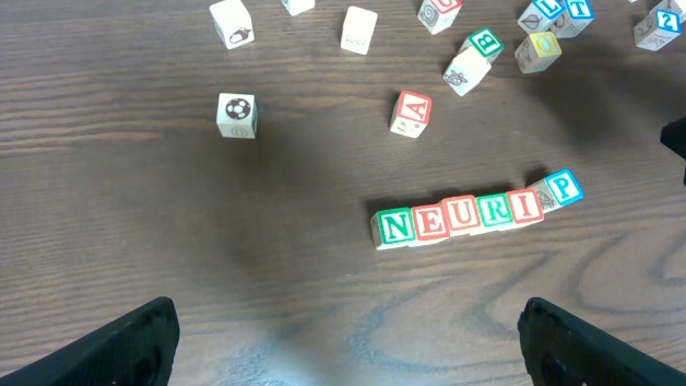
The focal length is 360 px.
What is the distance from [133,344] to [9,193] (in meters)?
0.32

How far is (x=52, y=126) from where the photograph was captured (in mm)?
318

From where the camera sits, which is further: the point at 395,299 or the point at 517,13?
the point at 517,13

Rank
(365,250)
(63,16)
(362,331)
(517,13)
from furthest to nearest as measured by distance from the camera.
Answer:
(517,13), (63,16), (365,250), (362,331)

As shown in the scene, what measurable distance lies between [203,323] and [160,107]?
0.659ft

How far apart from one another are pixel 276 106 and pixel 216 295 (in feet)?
0.60

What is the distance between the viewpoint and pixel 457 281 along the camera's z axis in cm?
31.8

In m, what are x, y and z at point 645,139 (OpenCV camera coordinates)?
(0.337, -0.060, 0.388)

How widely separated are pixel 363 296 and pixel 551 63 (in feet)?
1.06

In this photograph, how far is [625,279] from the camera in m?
0.34

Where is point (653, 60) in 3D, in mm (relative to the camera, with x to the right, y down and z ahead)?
(377, -161, 423)

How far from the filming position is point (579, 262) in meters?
0.34

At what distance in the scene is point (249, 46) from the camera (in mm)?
365

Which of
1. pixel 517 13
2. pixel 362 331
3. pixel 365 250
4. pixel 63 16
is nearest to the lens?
pixel 362 331

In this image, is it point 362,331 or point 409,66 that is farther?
point 409,66

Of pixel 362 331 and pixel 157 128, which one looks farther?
pixel 157 128

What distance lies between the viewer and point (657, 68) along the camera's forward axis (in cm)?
42.0

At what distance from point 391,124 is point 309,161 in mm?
89

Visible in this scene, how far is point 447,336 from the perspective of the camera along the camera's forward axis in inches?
11.96

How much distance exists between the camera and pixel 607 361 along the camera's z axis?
6.3 centimetres

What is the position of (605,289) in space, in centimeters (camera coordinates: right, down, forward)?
(25.1, 9.2, 33.2)

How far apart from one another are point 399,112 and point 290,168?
0.374ft

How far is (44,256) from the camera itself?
0.939ft
